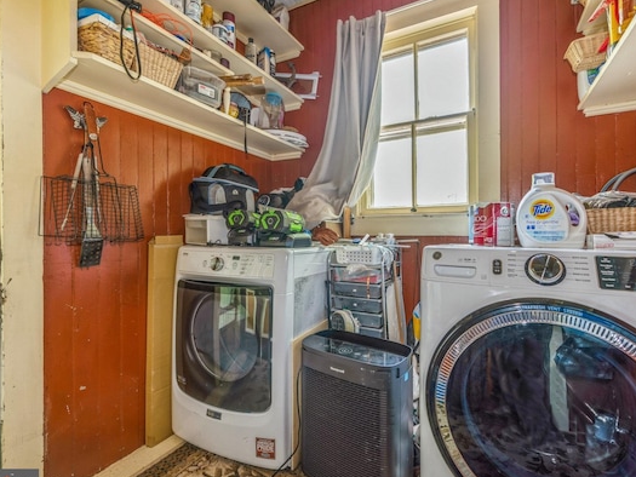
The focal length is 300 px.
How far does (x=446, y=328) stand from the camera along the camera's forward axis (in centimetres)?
85

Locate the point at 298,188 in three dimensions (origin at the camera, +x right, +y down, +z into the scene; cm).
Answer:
(-12, -33, 200)

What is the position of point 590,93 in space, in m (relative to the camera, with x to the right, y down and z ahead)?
(1.20, -0.64, 1.24)

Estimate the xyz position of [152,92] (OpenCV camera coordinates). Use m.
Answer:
(-0.71, -0.63, 1.39)

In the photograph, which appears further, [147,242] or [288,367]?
[147,242]

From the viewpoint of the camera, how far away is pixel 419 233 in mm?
1764

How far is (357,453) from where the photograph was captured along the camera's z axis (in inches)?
41.1

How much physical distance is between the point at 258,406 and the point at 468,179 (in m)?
1.59

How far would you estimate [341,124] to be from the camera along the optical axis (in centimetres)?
200

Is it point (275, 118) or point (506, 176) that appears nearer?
point (506, 176)

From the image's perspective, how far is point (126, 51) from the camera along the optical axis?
1.22m

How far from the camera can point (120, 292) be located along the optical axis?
1.46 metres

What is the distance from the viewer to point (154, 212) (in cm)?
160

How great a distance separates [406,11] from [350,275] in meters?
1.68

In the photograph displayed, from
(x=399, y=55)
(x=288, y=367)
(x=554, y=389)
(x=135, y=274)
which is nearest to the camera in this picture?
(x=554, y=389)

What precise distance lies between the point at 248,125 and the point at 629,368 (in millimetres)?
1846

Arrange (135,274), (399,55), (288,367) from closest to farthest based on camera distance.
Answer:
(288,367), (135,274), (399,55)

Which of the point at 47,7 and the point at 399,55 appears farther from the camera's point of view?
the point at 399,55

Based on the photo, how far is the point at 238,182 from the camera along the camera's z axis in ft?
5.51

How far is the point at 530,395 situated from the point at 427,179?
1.38m

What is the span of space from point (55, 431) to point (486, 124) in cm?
240

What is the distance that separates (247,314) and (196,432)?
61 centimetres

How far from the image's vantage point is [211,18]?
1681mm
